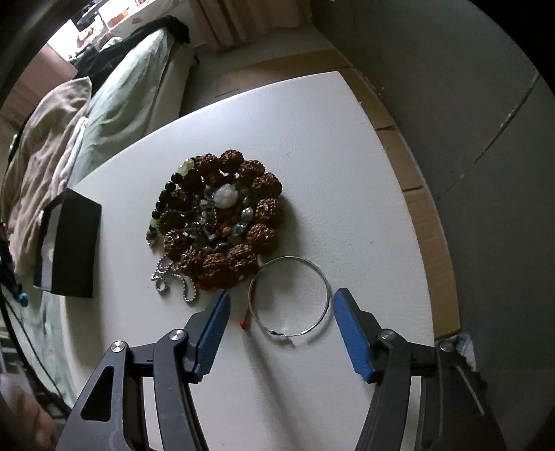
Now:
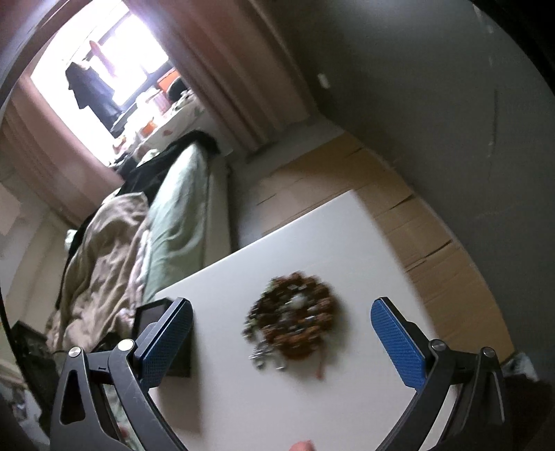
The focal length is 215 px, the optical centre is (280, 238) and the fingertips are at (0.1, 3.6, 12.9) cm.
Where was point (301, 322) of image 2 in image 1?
[227, 232]
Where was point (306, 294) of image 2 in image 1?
[241, 186]
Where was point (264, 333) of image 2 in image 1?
[165, 243]
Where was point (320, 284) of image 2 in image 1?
[264, 175]
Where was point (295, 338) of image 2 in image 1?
[212, 260]
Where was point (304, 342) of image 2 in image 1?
[225, 268]
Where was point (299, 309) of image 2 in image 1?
[227, 209]
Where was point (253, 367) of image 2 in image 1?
[156, 292]
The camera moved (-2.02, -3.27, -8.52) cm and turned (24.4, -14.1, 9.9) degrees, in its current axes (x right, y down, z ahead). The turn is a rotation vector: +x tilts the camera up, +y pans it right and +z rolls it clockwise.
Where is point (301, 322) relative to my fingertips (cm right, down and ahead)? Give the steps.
Same point in image 1: (227, 232)
Lens distortion: too large to triangulate
Estimated depth ~ 21.7 cm
Right of the camera ~ 2.3 cm
Down from the camera ~ 9.0 cm
From the fingertips = (right, down, depth) - fingertips = (2.3, 9.0, 21.7) - (0.1, 3.6, 12.9) = (2.2, 5.4, 8.8) cm
Would closing now pinch that exact spot? no
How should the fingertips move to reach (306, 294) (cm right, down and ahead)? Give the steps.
Same point in image 1: (241, 186)
Lens distortion: too large to triangulate
Estimated depth ~ 23.0 cm
Right of the camera = (x - centre x) * depth / focal length = (306 - 280) * 23.0 / 215 = 2.8 cm
Down from the camera = (y - centre y) * depth / focal length = (294 - 238) * 23.0 / 215 = 6.0 cm
From the fingertips = (right, down, depth) - fingertips = (2.8, 6.0, 23.0) - (0.1, 3.6, 12.9) = (2.7, 2.4, 10.1) cm
Would closing now pinch that exact spot? no
